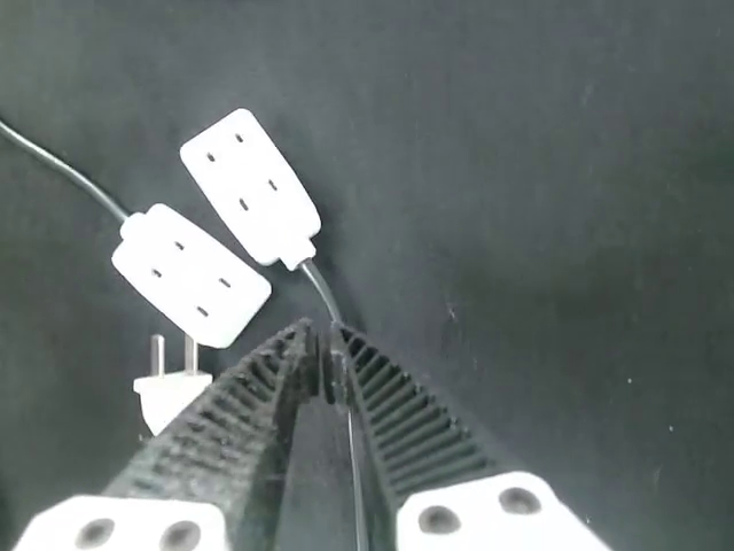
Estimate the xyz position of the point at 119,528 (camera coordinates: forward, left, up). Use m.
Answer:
(0.072, 0.033, -0.036)

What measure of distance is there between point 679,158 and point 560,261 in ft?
0.186

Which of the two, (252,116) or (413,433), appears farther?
(252,116)

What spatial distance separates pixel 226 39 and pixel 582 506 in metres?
0.212

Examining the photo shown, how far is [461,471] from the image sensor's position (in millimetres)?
86

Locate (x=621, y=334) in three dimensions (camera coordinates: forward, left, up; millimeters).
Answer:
(178, -89, -23)

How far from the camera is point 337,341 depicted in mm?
128

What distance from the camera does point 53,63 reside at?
0.210 meters

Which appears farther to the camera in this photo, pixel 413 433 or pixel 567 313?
pixel 567 313

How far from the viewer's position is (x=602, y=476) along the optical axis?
17.2 centimetres

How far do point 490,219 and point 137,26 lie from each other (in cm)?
15.9

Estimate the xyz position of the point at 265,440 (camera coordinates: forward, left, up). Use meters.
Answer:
(0.092, 0.017, -0.030)

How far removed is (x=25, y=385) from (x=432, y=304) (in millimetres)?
151

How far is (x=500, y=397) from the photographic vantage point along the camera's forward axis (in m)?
0.178

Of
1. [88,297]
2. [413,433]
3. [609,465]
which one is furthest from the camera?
[88,297]

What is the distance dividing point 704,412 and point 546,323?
0.058 m

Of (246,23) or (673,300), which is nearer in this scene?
(673,300)

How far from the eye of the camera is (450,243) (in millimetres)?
187

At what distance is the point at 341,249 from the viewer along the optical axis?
190 millimetres

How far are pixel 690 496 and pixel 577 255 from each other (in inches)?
3.37

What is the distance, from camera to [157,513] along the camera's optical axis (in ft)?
0.244

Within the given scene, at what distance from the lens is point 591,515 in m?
0.170

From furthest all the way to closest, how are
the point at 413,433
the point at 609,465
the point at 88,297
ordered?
1. the point at 88,297
2. the point at 609,465
3. the point at 413,433
